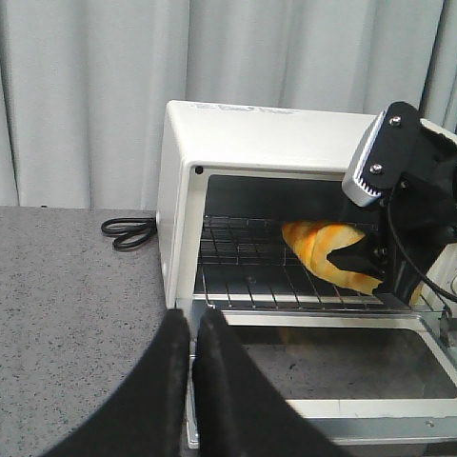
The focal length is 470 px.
Prompt: Along the direction of approach, how far does the bread lie ahead of the tips?
Response: 34.4 cm

Prompt: If you want to line up with the bread, is it a left or a right move?
Response: right

